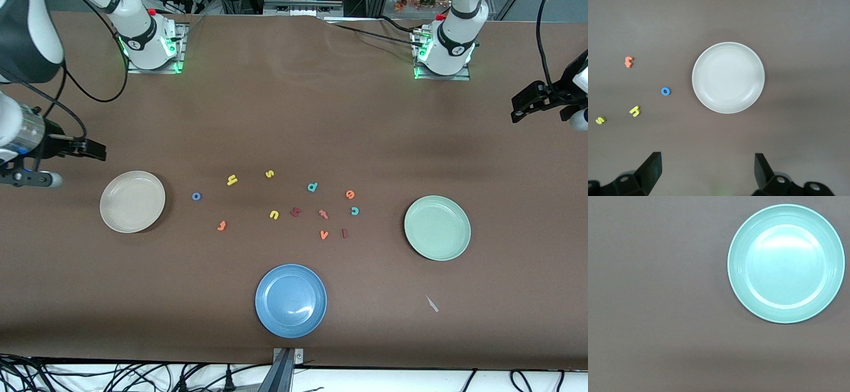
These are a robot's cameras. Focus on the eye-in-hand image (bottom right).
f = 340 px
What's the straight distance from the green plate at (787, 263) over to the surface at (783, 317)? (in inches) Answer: 4 in
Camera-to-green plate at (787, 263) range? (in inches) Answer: 23 in
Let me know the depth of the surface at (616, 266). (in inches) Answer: 25 in
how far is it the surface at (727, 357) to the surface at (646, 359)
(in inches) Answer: 6 in
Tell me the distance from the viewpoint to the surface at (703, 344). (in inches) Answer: 24 in
